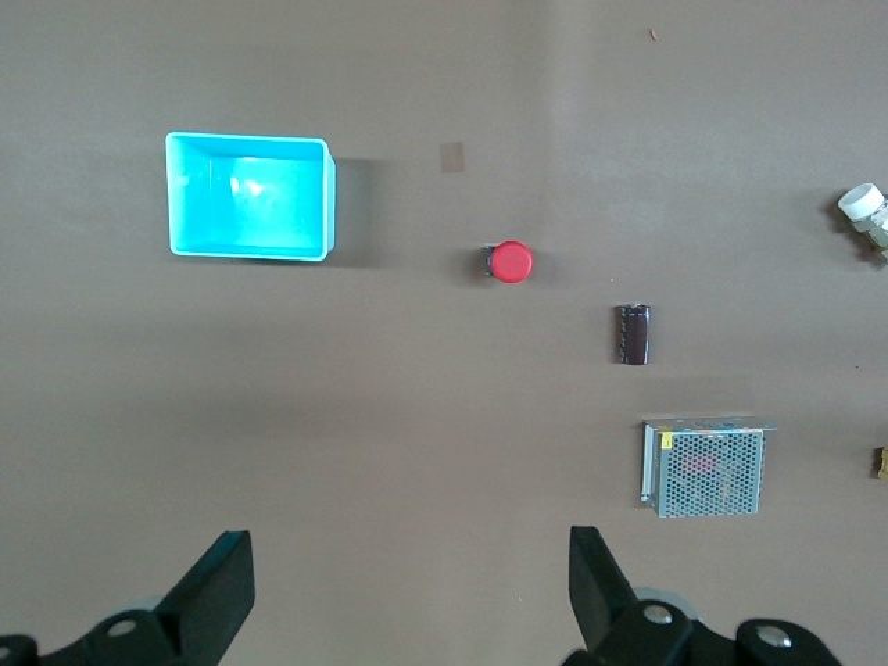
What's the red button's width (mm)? 38 mm
